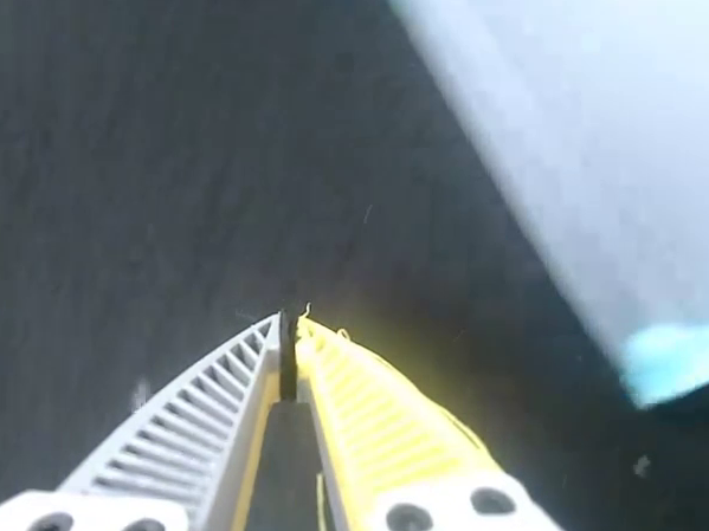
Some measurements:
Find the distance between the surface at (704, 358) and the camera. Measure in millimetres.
Maybe 160 millimetres.
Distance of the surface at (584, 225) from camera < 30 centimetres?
Yes.
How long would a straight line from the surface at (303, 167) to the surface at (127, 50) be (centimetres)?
roughly 11.3 centimetres
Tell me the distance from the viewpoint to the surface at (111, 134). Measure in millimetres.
I'd say 230 millimetres.
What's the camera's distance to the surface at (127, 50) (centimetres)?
Estimated at 24.7 centimetres.
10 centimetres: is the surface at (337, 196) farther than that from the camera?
Yes.
